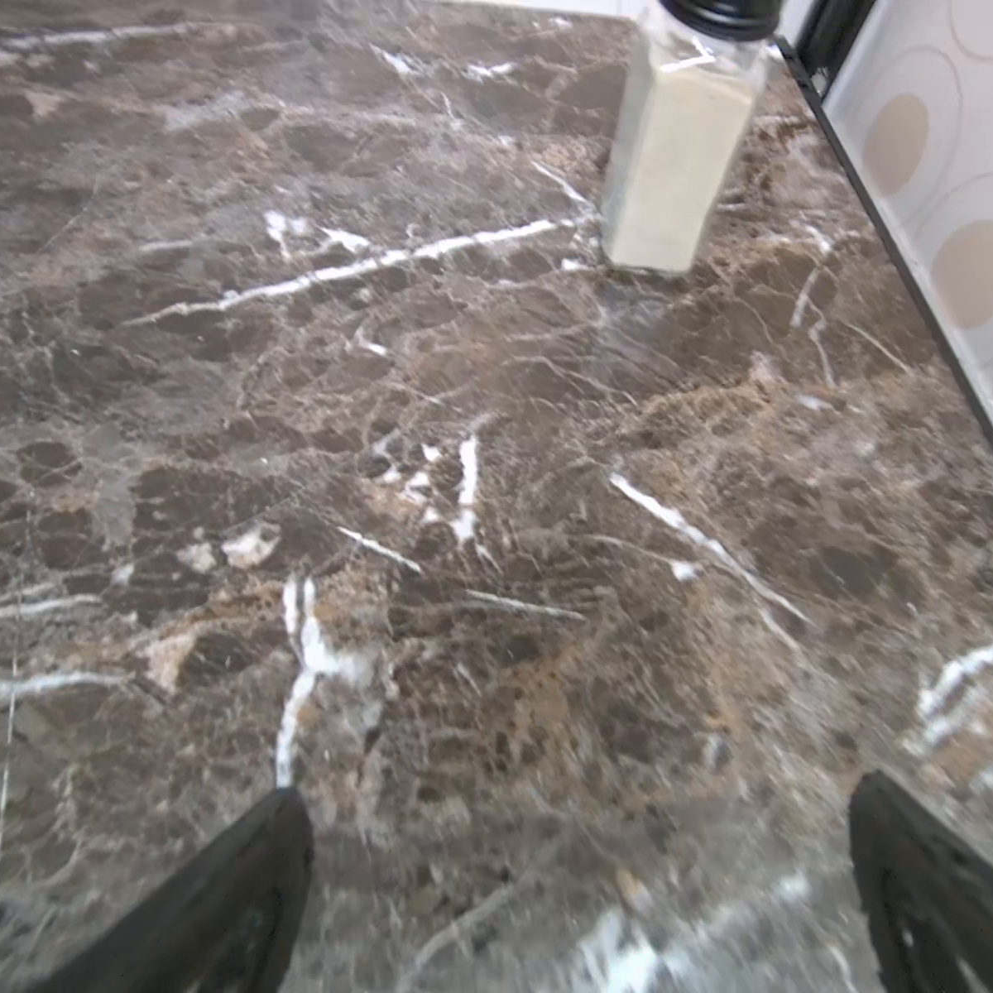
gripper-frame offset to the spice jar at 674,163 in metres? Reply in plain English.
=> To get to the spice jar at 674,163: 0.035 m right, 0.098 m up and 0.178 m forward.
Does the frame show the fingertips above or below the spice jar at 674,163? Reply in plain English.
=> In the frame, the fingertips are below the spice jar at 674,163.
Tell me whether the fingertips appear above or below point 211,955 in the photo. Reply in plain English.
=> In the photo, the fingertips are above point 211,955.
